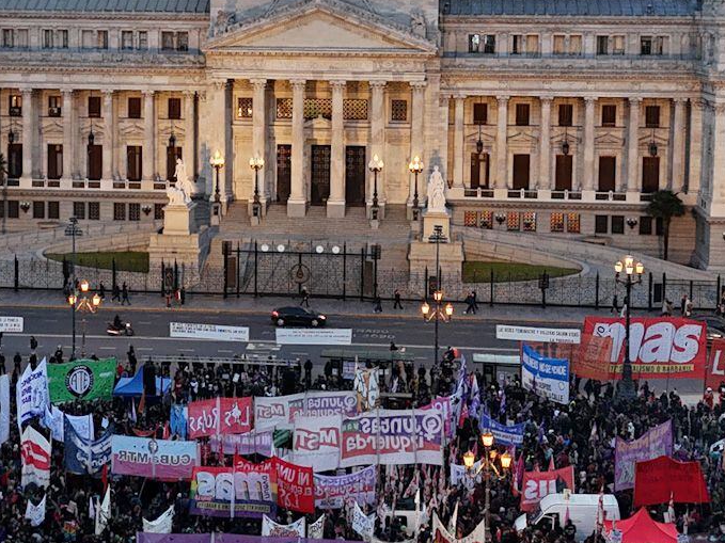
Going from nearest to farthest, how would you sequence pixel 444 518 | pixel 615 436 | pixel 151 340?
pixel 444 518, pixel 615 436, pixel 151 340

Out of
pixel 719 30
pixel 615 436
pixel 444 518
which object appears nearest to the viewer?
pixel 444 518

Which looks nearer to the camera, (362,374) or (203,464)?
(203,464)

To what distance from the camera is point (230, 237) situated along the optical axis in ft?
240

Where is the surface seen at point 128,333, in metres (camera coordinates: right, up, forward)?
(-8.74, -2.31, 59.68)

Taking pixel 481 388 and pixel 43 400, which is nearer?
pixel 43 400

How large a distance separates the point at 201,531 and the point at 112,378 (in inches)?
394

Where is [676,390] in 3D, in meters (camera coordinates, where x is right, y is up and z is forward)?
(10.03, -3.78, 52.77)

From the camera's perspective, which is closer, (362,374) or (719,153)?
(362,374)

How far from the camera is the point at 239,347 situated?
5753cm

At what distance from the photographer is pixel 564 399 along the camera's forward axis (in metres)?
44.1

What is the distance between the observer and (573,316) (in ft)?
218

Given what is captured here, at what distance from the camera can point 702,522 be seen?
3522 centimetres

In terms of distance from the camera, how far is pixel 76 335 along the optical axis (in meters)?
58.7

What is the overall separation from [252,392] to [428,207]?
99.8 feet

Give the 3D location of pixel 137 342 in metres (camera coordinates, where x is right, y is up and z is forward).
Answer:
(-8.29, -2.62, 58.79)

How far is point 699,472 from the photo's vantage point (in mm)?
34135

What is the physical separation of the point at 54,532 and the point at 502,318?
34.5m

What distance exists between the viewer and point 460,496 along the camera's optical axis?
3508 centimetres

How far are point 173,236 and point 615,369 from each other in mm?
30655

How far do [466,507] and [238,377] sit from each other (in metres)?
17.3

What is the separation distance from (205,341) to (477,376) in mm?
13894

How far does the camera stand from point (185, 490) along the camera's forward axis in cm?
3665
